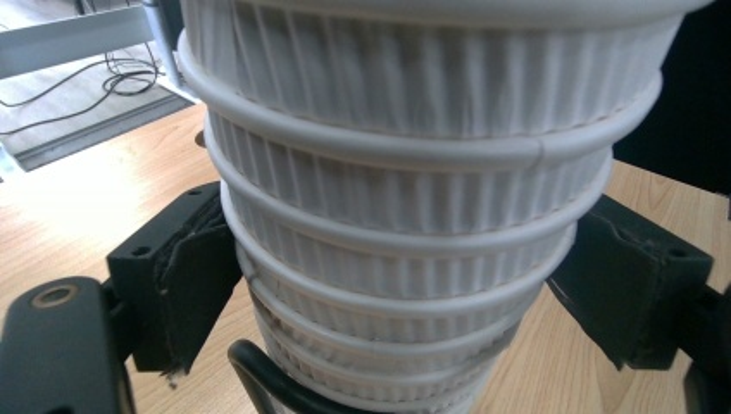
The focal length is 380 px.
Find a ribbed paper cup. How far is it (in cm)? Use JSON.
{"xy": [457, 69], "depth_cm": 3.4}
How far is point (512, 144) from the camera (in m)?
0.038
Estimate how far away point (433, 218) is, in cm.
4.4
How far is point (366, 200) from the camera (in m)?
0.044
